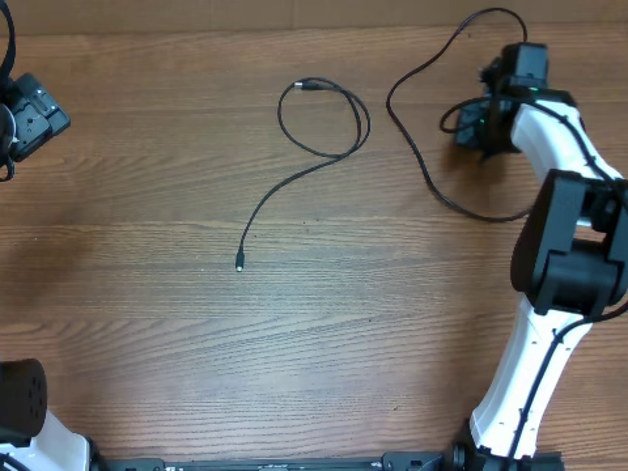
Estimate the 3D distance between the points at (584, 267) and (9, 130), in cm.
54.9
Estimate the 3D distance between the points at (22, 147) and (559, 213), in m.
0.513
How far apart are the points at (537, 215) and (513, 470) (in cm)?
29.7
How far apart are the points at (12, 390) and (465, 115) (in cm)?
75.8
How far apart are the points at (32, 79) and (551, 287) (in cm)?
55.4
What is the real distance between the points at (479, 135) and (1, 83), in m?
0.666
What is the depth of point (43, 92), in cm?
60.4
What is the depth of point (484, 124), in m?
0.866
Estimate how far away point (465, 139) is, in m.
0.913
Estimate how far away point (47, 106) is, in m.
0.604
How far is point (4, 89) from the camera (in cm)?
57.9
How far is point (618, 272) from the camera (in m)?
0.563
